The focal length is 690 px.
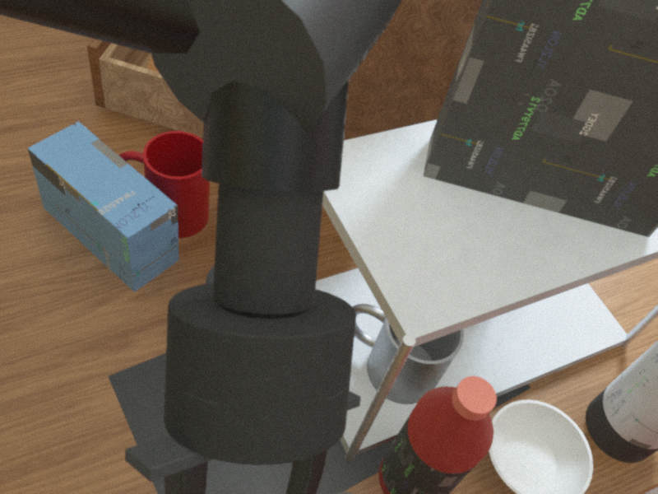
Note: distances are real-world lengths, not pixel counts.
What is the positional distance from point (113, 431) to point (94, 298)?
149mm

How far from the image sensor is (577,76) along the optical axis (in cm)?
47.0

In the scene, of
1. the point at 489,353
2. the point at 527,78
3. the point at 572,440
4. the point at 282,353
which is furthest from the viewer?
the point at 489,353

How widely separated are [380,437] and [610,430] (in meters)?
0.23

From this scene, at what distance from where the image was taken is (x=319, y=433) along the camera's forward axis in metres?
0.29

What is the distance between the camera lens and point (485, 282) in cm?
51.7

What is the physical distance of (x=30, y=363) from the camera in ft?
2.19

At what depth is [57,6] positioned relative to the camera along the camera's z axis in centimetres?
23.9

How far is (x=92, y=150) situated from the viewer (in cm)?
71.6

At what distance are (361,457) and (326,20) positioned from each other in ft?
1.67

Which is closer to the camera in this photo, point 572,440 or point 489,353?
point 572,440

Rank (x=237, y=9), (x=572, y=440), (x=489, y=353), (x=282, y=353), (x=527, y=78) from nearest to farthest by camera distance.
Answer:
(x=237, y=9)
(x=282, y=353)
(x=527, y=78)
(x=572, y=440)
(x=489, y=353)

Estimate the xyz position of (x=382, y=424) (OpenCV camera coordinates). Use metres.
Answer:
(0.053, 0.173, 0.672)

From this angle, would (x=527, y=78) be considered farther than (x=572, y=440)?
No

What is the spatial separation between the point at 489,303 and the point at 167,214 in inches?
13.41

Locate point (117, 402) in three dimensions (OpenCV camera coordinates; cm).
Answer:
(-20.3, 14.9, 66.0)

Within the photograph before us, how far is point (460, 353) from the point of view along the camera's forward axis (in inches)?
28.89

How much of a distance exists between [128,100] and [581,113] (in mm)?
570

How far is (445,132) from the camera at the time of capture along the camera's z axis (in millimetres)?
532

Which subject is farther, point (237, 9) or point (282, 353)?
point (282, 353)

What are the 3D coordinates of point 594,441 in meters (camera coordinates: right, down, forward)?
(0.275, 0.202, 0.714)

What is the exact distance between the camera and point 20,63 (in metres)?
0.91

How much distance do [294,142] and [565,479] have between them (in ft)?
1.79
